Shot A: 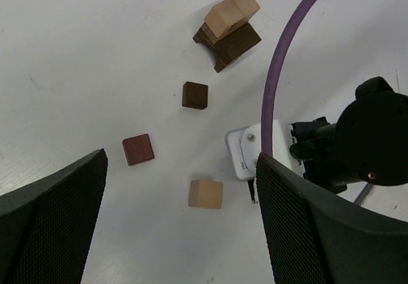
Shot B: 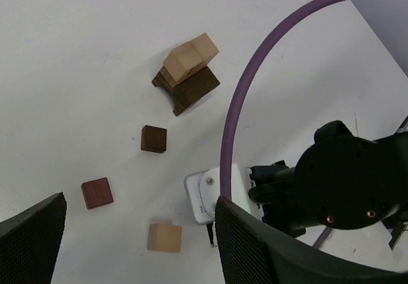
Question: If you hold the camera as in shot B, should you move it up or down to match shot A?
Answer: down

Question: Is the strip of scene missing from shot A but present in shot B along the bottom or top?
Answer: top

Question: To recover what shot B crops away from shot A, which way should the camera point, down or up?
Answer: down

